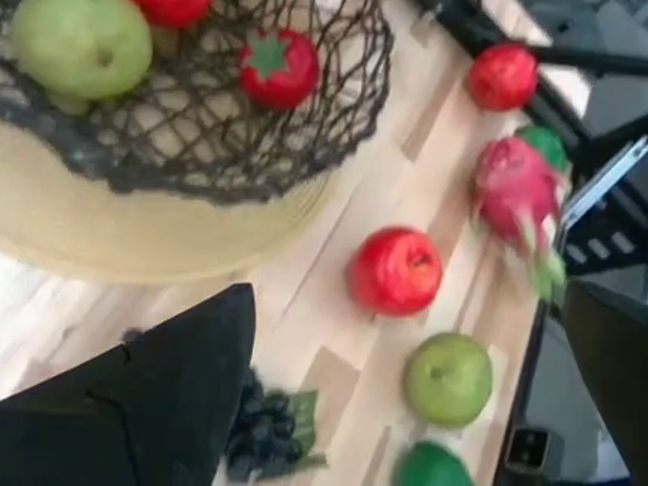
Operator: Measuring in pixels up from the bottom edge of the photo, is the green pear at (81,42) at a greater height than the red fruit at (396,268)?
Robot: Yes.
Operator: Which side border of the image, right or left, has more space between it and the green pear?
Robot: Right.
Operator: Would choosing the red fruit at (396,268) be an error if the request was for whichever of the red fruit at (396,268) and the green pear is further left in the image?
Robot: Yes.
